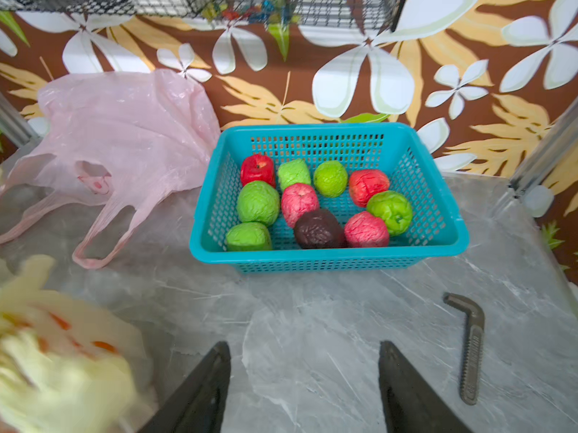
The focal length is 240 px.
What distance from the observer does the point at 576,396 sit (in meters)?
0.277

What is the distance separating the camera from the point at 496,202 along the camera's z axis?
18.08 inches

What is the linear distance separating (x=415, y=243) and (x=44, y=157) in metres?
0.684

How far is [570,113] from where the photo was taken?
0.399 metres

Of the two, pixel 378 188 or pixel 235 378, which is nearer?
pixel 235 378

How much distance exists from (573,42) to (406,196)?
0.312 metres

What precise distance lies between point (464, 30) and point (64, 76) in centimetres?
70.5

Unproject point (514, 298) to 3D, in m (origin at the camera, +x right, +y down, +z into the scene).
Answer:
(0.341, 0.115, 0.349)

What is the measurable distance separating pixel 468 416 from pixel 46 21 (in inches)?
33.99

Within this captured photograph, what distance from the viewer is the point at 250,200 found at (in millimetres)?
389

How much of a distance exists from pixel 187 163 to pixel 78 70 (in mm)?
341

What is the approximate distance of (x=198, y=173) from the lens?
410 millimetres

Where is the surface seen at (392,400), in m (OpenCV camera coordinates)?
(0.035, 0.057, 0.079)

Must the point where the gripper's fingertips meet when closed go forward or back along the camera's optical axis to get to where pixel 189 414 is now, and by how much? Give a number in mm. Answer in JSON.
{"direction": "back", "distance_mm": 31}

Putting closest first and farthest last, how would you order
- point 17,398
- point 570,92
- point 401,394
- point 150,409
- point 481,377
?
point 401,394
point 17,398
point 150,409
point 481,377
point 570,92

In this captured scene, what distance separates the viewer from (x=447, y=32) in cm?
36.0

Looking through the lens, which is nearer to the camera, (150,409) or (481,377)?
(150,409)

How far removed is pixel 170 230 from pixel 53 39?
1.333ft

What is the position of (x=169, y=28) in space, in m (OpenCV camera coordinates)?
(-0.205, -0.302, 0.429)

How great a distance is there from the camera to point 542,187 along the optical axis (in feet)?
1.555

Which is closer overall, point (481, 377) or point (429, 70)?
point (481, 377)

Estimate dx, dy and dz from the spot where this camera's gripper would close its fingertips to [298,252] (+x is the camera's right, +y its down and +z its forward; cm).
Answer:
(0.6, -1.1, 19.6)

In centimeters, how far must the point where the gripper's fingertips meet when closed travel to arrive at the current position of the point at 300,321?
26.6

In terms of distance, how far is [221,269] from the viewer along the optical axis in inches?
15.74

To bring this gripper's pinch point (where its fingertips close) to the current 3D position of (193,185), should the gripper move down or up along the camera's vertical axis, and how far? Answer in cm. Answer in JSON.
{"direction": "up", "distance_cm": 9.8}

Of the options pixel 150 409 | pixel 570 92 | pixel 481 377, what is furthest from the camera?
pixel 570 92

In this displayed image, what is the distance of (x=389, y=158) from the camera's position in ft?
1.532
